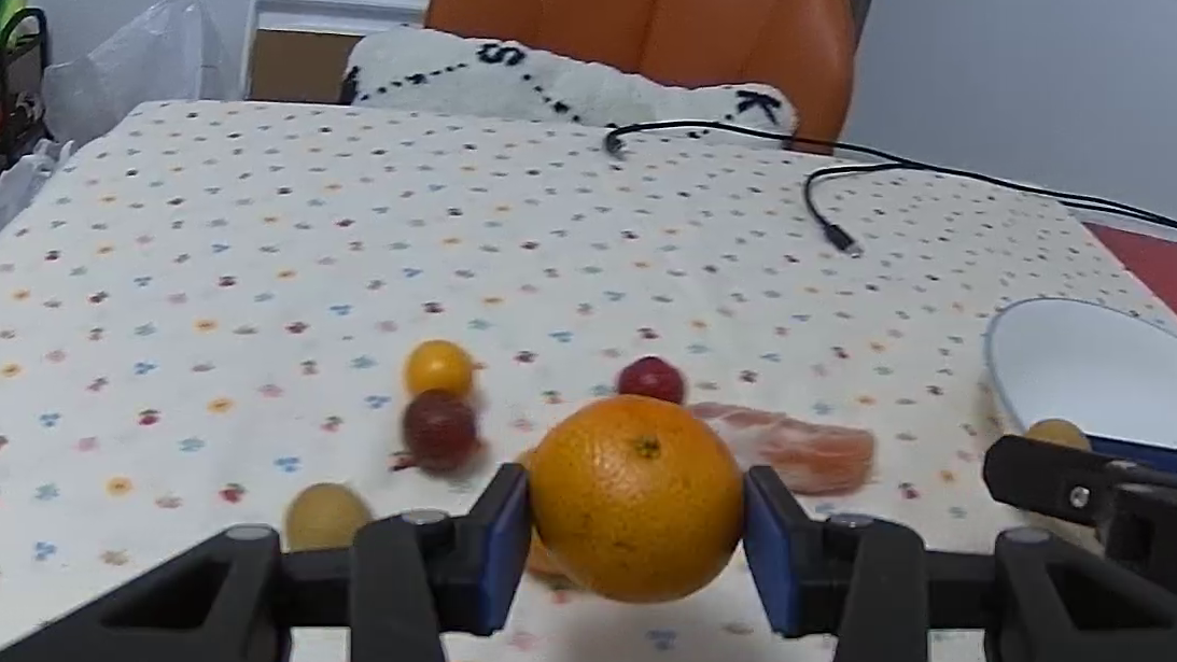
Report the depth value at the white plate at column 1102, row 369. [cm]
Approx. 35.7 centimetres
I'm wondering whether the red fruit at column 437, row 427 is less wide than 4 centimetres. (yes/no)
Yes
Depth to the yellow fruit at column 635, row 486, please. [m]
Approx. 0.134 metres
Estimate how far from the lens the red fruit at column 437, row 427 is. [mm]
Approx. 234 millimetres
